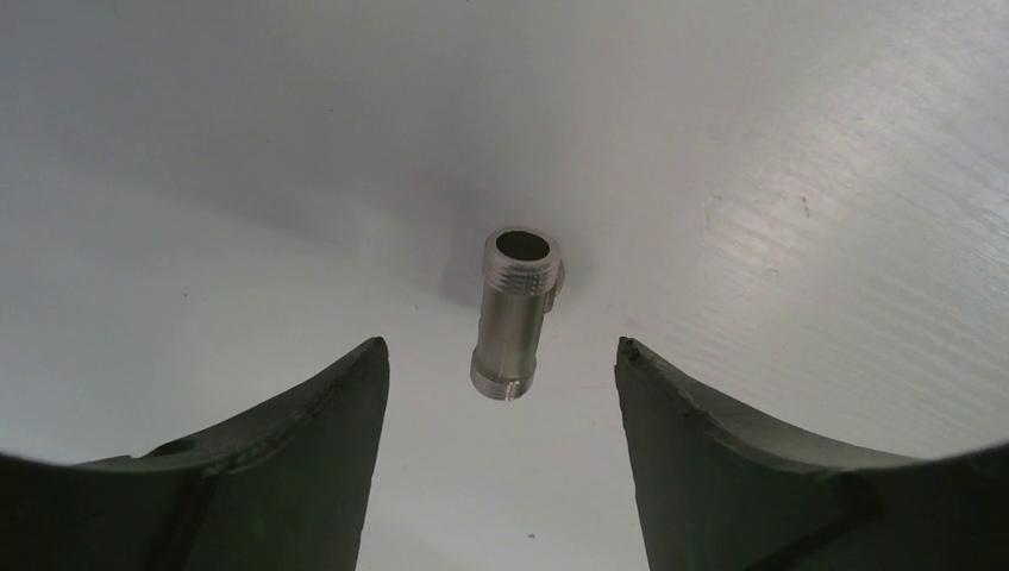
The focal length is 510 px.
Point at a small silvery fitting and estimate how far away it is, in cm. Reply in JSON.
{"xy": [515, 315], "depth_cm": 13.8}
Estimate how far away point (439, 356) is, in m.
0.198
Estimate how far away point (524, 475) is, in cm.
23.8
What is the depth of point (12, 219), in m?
0.191
